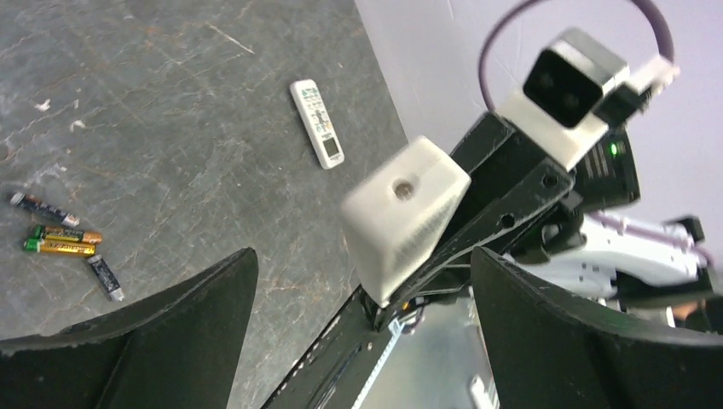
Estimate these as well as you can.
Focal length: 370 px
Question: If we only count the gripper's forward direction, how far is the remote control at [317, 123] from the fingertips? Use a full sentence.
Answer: The axial distance from the jaws to the remote control at [317, 123] is 13.9 inches.

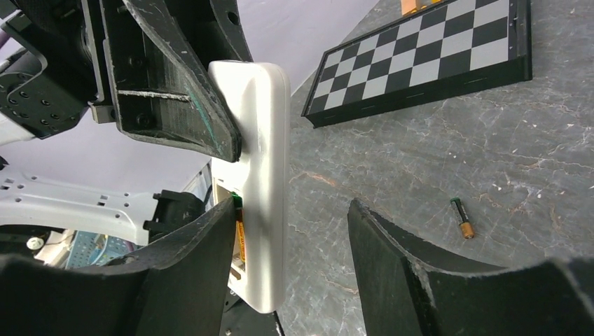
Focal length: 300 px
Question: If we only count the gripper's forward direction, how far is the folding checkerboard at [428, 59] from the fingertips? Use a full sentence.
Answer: The axial distance from the jaws to the folding checkerboard at [428, 59] is 10.9 inches.

